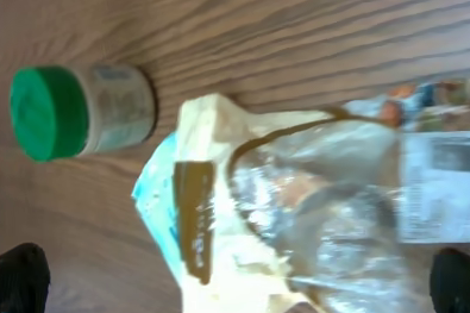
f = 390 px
left or right of the gripper, the white barcode label near (453, 161)?
(1) left (2) right
-> 2
The jar near (82, 108) is on the left or the right of the end effector?
(1) right (2) left
-> 2
